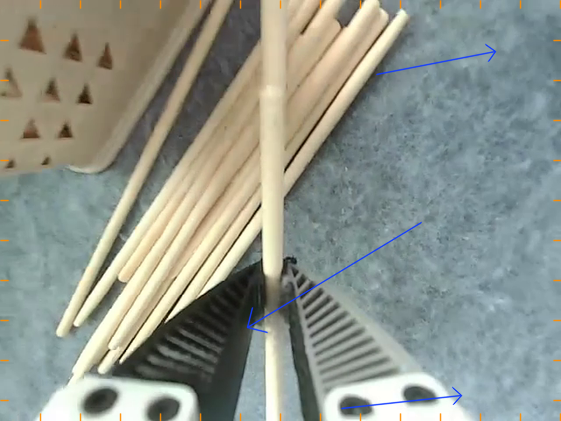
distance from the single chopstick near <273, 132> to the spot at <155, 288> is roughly 0.110 meters
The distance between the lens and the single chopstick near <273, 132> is 0.108 meters.
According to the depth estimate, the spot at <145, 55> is 0.151 meters from the camera.
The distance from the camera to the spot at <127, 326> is 0.191 meters.
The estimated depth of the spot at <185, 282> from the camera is 0.180 meters.
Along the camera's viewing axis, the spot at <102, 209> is 0.187 meters out.
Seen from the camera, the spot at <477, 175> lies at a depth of 0.148 meters.
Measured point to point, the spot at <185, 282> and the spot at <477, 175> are 0.129 meters apart.
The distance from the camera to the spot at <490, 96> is 0.142 meters.
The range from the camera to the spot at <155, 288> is 0.184 meters.
